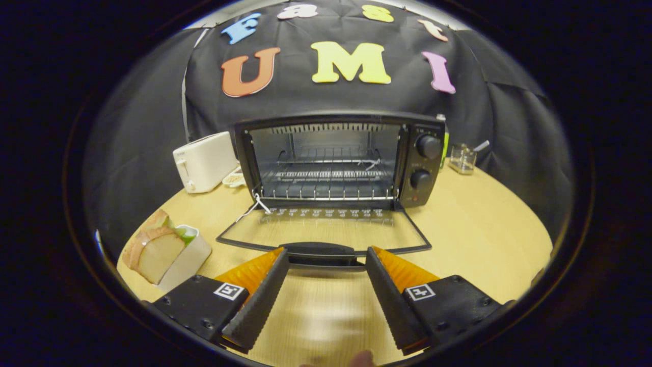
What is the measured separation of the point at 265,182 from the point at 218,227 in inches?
5.59

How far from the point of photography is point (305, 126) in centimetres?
21.6

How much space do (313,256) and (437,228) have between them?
0.754 ft

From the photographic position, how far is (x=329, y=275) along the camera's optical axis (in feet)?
0.61

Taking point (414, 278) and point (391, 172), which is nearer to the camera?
point (414, 278)

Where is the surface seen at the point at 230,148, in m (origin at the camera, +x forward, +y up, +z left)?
(0.492, 0.166, 0.348)

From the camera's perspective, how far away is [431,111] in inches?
23.33

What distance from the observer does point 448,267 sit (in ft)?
0.56

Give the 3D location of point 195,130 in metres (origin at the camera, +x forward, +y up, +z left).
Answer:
(0.621, 0.368, 0.729)

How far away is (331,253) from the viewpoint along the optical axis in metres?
0.15

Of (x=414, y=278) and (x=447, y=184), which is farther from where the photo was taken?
(x=447, y=184)

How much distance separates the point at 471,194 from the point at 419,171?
0.26 meters

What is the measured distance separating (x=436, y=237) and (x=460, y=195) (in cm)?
19.8

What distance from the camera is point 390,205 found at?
291mm

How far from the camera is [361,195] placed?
0.29 meters

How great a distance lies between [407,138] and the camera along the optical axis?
22.0cm

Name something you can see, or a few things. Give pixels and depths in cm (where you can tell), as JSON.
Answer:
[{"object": "white holder", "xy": [189, 262]}, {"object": "door handle", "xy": [320, 251], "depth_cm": 14.8}, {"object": "white toaster", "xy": [204, 162], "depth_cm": 35.7}, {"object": "toaster oven", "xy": [339, 158], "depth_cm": 46.2}, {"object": "food", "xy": [155, 253]}]
